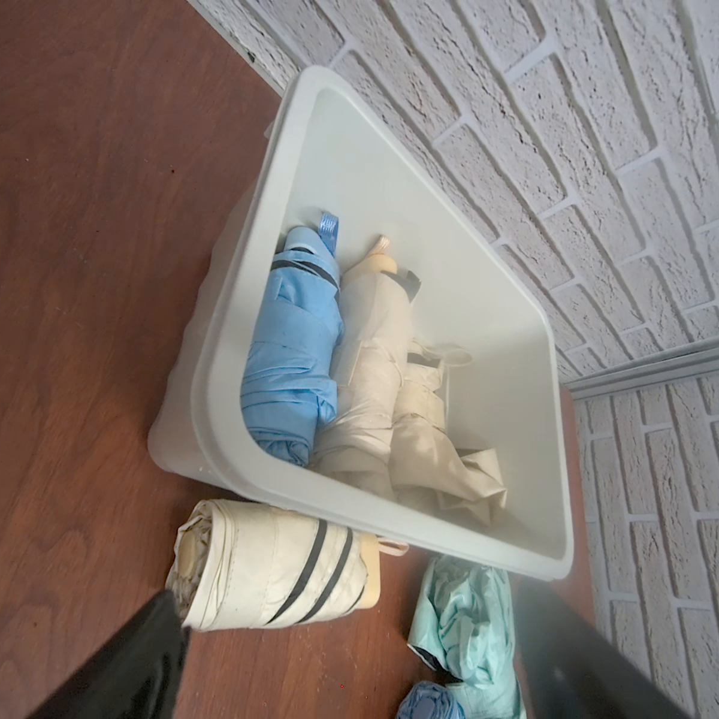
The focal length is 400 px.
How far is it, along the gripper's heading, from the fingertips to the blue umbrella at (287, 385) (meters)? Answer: 0.124
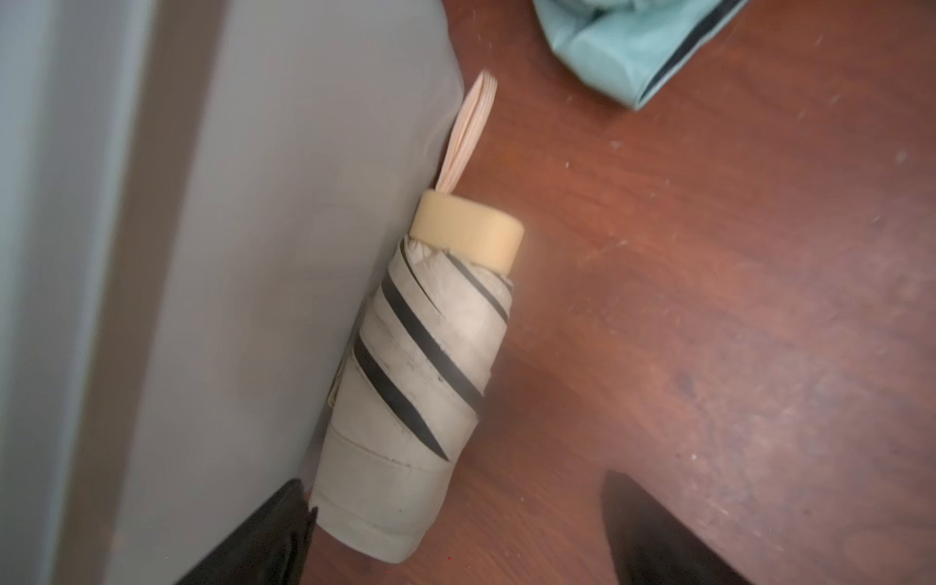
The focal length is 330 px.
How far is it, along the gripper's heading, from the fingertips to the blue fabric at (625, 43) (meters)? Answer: 0.085
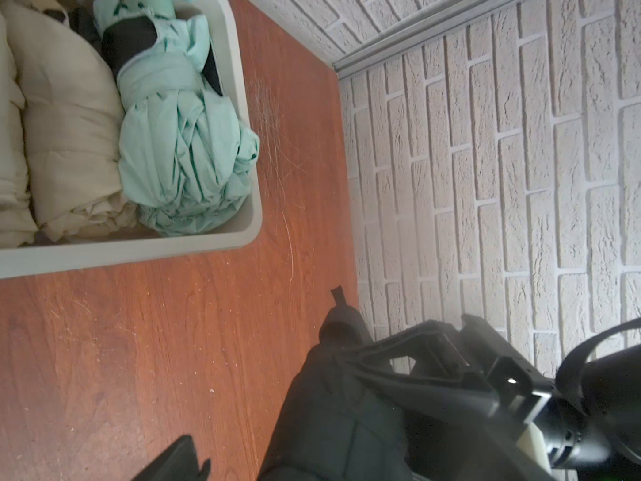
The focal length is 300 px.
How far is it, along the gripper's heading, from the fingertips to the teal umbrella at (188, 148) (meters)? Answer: 0.179
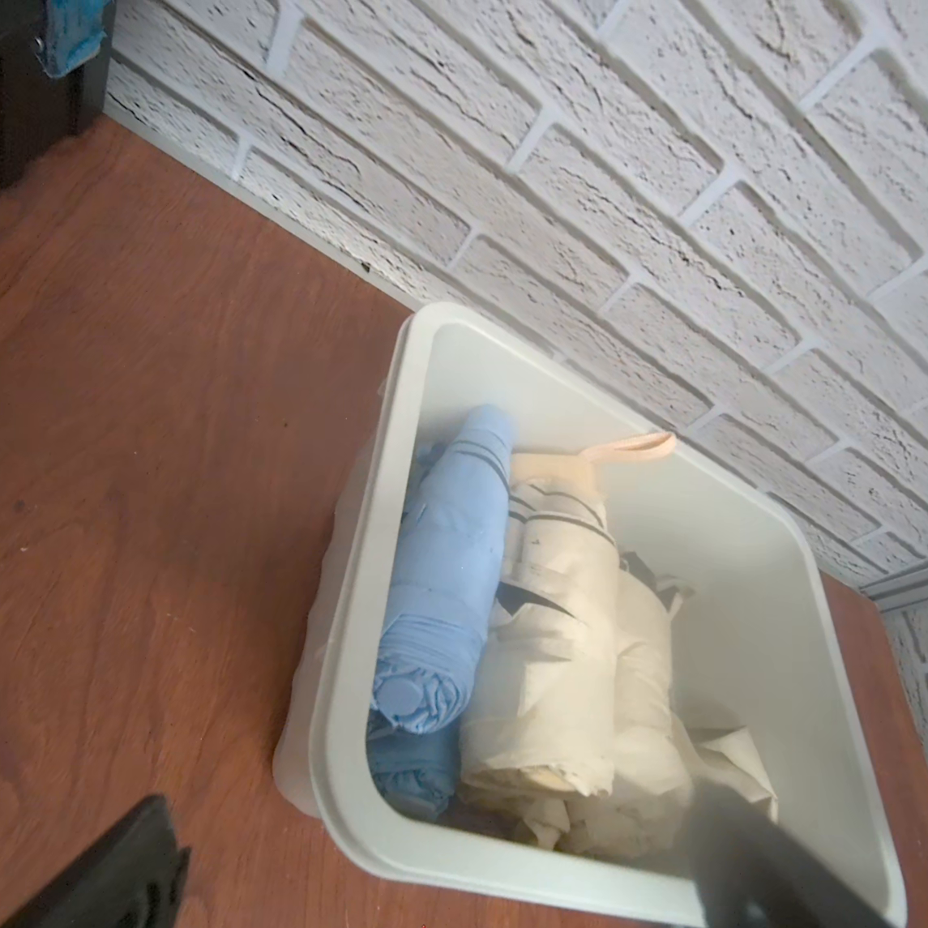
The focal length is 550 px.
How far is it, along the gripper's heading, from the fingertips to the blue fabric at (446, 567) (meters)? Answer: 0.107
